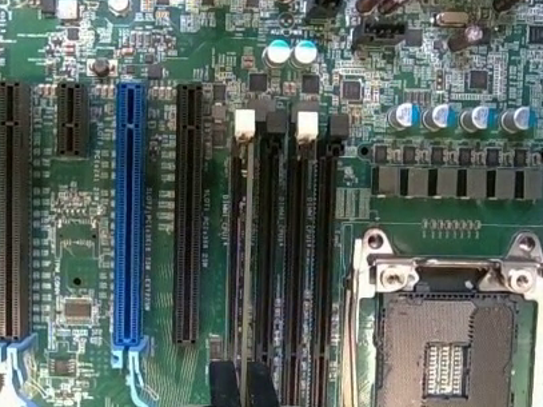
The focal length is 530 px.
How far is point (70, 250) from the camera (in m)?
0.190
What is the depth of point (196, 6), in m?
0.185
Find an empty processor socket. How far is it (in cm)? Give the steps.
Location: (446, 359)
Endpoints: (378, 365), (510, 372)
Size in the image = √((510 − 378)² + (372 − 365)²) = 132 px
Physical size ≈ 4.9 cm
Depth = focal length × physical size ÷ size in the image = 530 × 4.9 ÷ 132 = 19.7 cm
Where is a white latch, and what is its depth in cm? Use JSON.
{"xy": [242, 126], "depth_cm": 17.0}
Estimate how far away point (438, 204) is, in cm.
18.9
